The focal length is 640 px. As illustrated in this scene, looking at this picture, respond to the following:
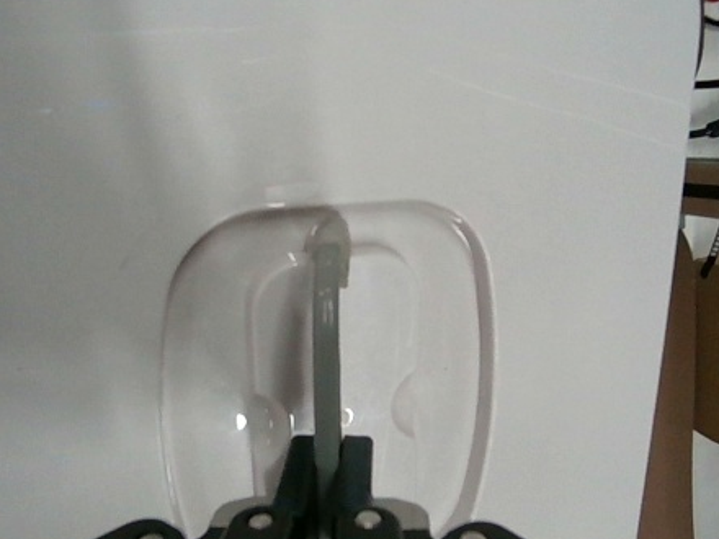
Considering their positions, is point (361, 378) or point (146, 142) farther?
point (361, 378)

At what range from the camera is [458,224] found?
18.8 centimetres

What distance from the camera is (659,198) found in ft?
0.665

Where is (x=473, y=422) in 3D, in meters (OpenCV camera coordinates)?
(0.038, 0.050, 0.210)

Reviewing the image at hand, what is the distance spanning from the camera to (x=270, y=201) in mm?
169

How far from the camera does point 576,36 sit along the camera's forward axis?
179 mm

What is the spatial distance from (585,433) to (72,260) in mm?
173

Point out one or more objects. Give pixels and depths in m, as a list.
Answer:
- thin upright handle (330,348): 0.156 m

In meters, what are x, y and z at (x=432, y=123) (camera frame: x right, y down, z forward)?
(0.020, -0.041, 0.176)

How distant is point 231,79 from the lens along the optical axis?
15.7 cm

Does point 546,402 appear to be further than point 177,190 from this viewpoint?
Yes

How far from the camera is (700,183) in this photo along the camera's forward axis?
1.481 feet

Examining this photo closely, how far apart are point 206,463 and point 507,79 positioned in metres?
0.139

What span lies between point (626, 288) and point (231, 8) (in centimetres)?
15.0

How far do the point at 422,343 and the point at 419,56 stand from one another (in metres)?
0.085

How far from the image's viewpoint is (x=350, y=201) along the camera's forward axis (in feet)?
0.577

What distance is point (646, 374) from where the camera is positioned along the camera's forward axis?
21.9cm

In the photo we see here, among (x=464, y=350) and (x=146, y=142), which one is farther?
(x=464, y=350)
